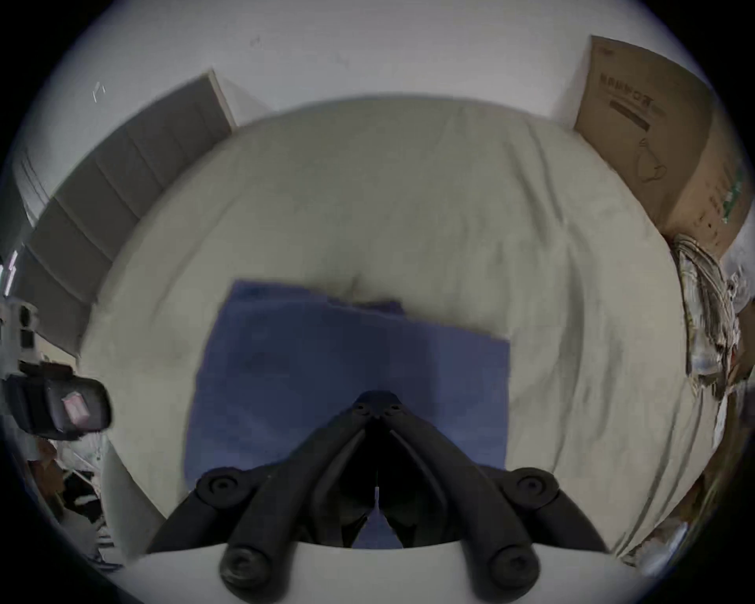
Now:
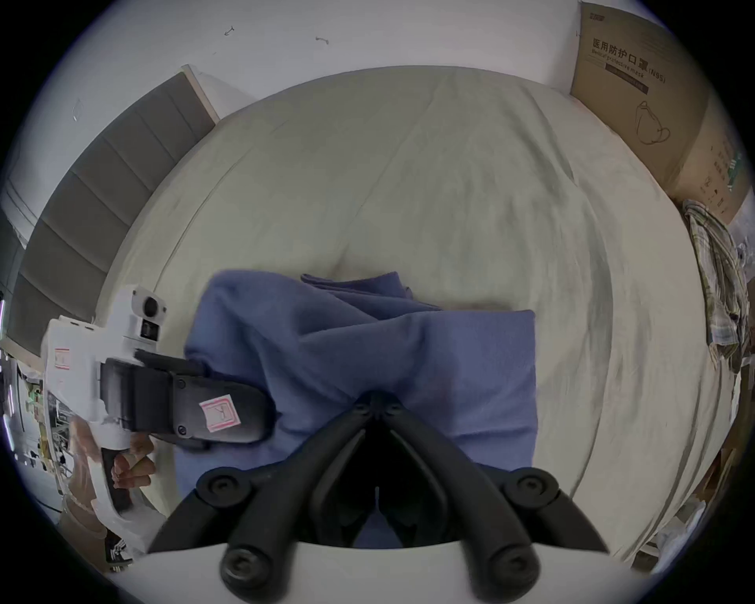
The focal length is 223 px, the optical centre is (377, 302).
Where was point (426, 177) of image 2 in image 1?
[429, 215]
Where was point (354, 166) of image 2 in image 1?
[367, 197]
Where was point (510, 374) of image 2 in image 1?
[483, 389]
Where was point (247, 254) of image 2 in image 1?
[264, 266]
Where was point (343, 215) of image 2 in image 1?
[354, 242]
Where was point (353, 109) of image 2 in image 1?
[369, 136]
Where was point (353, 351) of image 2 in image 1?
[356, 360]
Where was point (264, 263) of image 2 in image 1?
[280, 277]
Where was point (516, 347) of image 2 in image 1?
[491, 368]
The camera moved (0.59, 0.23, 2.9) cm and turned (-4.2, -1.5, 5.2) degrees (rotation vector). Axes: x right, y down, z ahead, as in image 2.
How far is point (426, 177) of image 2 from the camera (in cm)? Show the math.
Same point in image 1: (429, 215)
Lens distortion: too large to triangulate
Depth by eye ≈ 18.6 cm
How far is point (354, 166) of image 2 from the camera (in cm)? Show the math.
Same point in image 1: (367, 197)
Lens distortion: too large to triangulate
Depth by eye ≈ 20.8 cm
